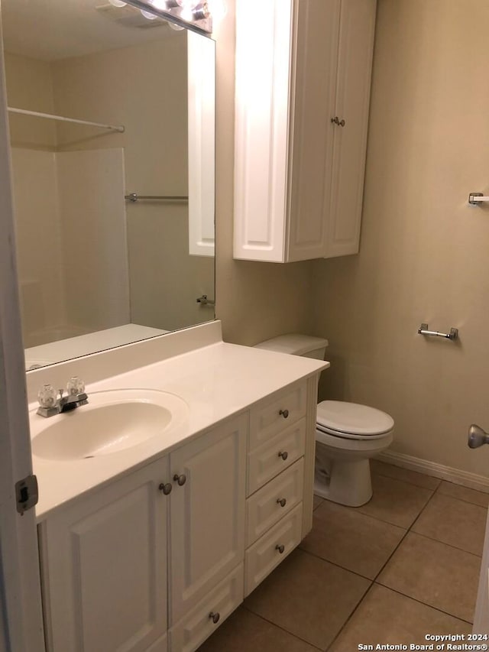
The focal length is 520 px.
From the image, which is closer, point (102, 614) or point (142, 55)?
point (102, 614)

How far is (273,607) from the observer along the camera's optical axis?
1791 millimetres

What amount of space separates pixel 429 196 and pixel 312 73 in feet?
2.75

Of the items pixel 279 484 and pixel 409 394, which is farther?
pixel 409 394

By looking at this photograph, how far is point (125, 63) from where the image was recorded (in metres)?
1.74

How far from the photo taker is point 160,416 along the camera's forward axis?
1515 mm

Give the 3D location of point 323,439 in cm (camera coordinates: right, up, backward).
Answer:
(35, -50, -228)

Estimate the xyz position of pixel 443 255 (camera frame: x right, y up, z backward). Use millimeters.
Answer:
(952, 336, -2469)

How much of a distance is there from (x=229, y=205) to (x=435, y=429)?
1540 millimetres

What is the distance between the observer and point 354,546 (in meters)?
2.12

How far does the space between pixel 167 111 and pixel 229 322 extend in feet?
2.92

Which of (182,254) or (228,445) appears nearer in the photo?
(228,445)

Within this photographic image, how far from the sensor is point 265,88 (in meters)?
1.98

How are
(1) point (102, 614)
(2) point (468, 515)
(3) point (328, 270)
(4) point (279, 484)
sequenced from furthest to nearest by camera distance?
(3) point (328, 270) > (2) point (468, 515) > (4) point (279, 484) > (1) point (102, 614)

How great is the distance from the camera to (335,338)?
9.48 ft

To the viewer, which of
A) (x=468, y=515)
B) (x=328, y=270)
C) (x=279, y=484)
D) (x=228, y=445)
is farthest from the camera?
(x=328, y=270)

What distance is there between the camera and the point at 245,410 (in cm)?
151

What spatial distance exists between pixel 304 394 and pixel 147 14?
1.40 meters

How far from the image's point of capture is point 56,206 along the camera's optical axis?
1.53m

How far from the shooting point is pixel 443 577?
6.38ft

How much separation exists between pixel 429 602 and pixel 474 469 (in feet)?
3.01

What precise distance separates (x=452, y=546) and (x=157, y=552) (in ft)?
4.63

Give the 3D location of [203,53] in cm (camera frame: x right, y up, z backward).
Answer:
(-15, 102, -193)
